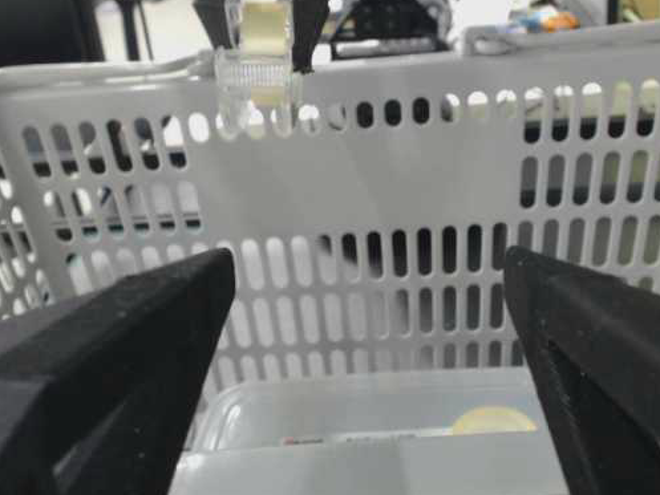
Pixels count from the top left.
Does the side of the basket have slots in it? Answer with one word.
Yes
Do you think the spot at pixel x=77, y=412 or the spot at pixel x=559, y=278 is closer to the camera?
spot at pixel x=77, y=412
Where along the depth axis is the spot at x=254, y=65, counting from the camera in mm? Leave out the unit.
230
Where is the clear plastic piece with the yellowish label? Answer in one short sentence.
It is on the top rim of the light grey basket.
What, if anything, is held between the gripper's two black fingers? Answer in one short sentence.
Nothing is held between the gripper's fingers.
